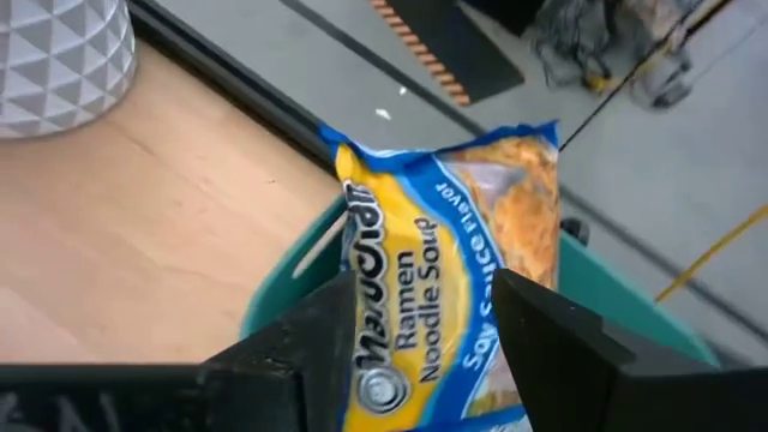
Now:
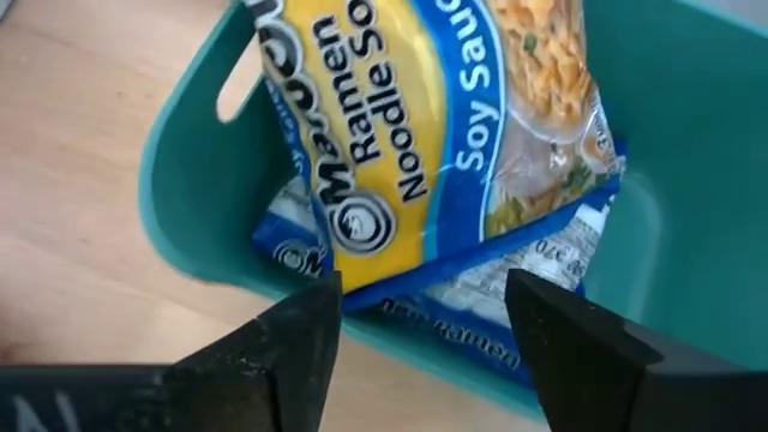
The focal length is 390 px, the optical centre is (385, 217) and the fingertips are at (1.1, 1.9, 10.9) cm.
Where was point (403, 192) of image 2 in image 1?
[422, 375]
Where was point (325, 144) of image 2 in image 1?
[376, 326]
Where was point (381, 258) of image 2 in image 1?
[386, 420]
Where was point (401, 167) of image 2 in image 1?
[426, 357]
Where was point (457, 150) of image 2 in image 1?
[466, 352]
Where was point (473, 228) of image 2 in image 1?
[460, 408]
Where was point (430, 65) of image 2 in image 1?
[464, 296]
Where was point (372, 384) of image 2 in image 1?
out of view
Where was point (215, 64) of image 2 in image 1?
[308, 244]
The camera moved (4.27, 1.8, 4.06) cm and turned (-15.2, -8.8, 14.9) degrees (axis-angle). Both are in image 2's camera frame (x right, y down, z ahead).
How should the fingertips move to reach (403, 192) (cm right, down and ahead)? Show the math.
Match in image 1: (422, 375)
Lens distortion: small
With the camera's turn undone = (422, 375) rotated by (15.2, 8.8, -14.9) degrees = (505, 246)
Disparity in x = 505 - 403 = 102 px
Pixels from centre = 505 - 385 = 120 px
Depth = (focal length * move right - pixels from centre * move ahead) / disparity = (390 * 4.27 - 120 * 4.06) / 102 = (1665.3 - 487.2) / 102 = 1178.1 / 102 = 11.5 cm
Right of the camera = (x - centre x) * depth / focal length = (403 - 385) * 11.5 / 390 = 0.5 cm
Down from the camera = (y - centre y) * depth / focal length = (192 - 217) * 11.5 / 390 = -0.7 cm
Offset = (right, down, depth) - fingertips = (0.5, -0.7, 11.5) - (1.1, 1.9, 10.9) = (-0.6, -2.6, 0.6) cm
Between the fingers? no
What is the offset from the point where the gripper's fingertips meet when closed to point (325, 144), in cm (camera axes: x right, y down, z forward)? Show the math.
Match in image 1: (376, 326)
Lens distortion: small
With the camera's turn undone = (376, 326) rotated by (15.2, 8.8, -14.9) degrees = (450, 212)
Disparity in x = 450 - 325 = 125 px
Pixels from centre = 450 - 385 = 65 px
Depth = (focal length * move right - pixels from centre * move ahead) / disparity = (390 * 4.27 - 65 * 4.06) / 125 = (1665.3 - 263.9) / 125 = 1401.4 / 125 = 11.2 cm
Right of the camera = (x - centre x) * depth / focal length = (325 - 385) * 11.2 / 390 = -1.7 cm
Down from the camera = (y - centre y) * depth / focal length = (144 - 217) * 11.2 / 390 = -2.1 cm
Offset = (right, down, depth) - fingertips = (-1.7, -2.1, 11.2) - (1.1, 1.9, 10.9) = (-2.8, -4.0, 0.3) cm
Between the fingers? no
